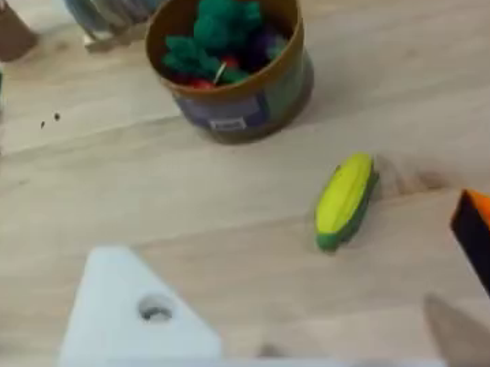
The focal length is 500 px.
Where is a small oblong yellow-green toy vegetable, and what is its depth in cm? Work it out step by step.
Pixel: (346, 195)
Opposite edges: (319, 248), (366, 154)
Size in pixels = sqrt((366 - 319)^2 + (248 - 154)^2) = 105 px
Actual size: about 9.0 cm
Distance = focal length * actual size / size in pixels = 500 * 9.0 / 105 = 42.9 cm
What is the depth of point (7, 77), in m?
0.623
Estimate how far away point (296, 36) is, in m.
0.400
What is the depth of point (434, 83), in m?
0.454
